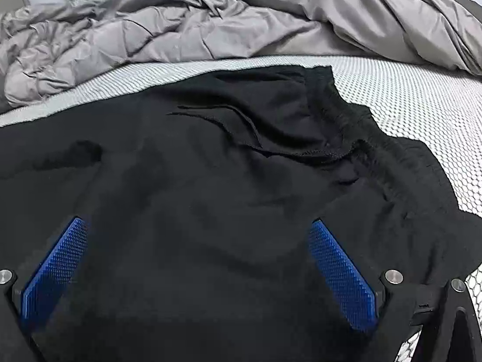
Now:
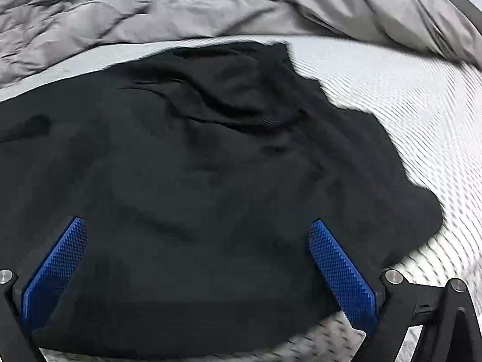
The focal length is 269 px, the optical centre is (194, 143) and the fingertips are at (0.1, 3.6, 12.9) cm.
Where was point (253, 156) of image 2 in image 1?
[321, 190]
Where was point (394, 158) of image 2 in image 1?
[447, 187]
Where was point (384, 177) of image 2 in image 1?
[441, 206]
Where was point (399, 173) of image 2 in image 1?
[452, 202]
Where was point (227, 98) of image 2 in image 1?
[282, 127]
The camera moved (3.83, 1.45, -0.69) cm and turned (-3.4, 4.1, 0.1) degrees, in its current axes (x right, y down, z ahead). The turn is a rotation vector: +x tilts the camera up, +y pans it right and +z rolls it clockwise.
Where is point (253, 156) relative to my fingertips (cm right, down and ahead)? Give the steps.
Match in image 1: (321, 190)
Lens distortion: too large to triangulate
Estimated depth ≈ 20.2 cm
Right of the camera = (x - centre x) × depth / focal length = (253 - 194) × 20.2 / 269 = 4.4 cm
Down from the camera = (y - centre y) × depth / focal length = (156 - 143) × 20.2 / 269 = 1.0 cm
Offset = (right, down, depth) - fingertips = (4.4, 1.0, 20.2) - (0.1, 3.6, 12.9) = (4.3, -2.6, 7.3) cm
Between the fingers? no
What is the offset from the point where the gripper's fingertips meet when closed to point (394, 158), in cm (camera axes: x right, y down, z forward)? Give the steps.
Match in image 1: (447, 187)
Lens distortion: too large to triangulate
Estimated depth ≈ 16.5 cm
Right of the camera ≈ 15.4 cm
Down from the camera ≈ 1.2 cm
Offset = (right, down, depth) - fingertips = (15.4, 1.2, 16.5) - (0.1, 3.6, 12.9) = (15.3, -2.4, 3.6) cm
Between the fingers? no
